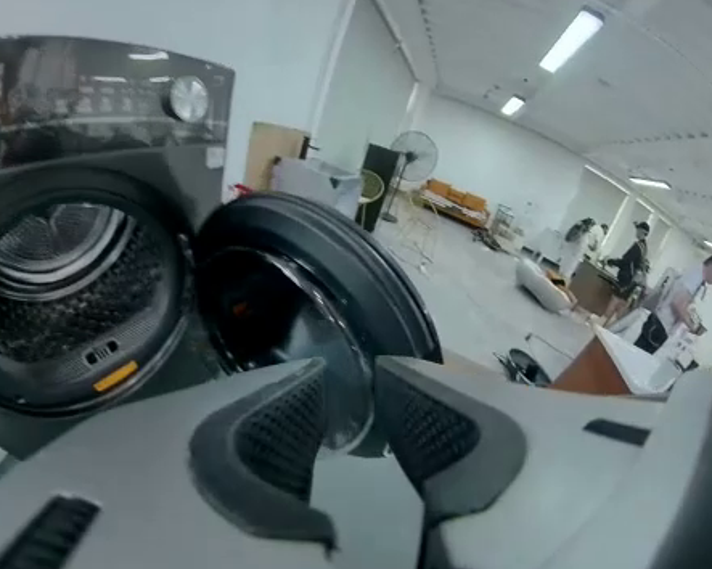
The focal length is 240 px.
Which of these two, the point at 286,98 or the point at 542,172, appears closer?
the point at 286,98

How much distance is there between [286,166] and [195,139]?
49.09 inches

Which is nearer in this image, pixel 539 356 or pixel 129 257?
pixel 129 257

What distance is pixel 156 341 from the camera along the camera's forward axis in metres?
0.43

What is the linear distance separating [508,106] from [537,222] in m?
2.80

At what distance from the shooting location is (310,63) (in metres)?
1.20

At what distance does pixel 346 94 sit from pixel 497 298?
2.79 meters

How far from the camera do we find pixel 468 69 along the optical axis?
9.329 ft

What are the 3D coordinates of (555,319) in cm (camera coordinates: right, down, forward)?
(259.9, 54.6, 269.7)

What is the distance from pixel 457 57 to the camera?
8.440 ft

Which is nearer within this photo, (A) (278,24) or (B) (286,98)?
(A) (278,24)

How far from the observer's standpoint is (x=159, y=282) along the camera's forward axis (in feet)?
1.16

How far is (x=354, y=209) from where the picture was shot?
181.6 centimetres

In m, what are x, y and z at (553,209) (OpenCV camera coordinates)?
(4.498, -1.510, 4.397)

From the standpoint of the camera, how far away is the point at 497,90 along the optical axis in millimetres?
3122

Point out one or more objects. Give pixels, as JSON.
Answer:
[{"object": "door", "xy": [319, 282]}, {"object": "drum", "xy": [61, 275]}]

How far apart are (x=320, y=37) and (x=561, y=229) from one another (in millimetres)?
6048

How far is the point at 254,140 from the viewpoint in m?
1.21
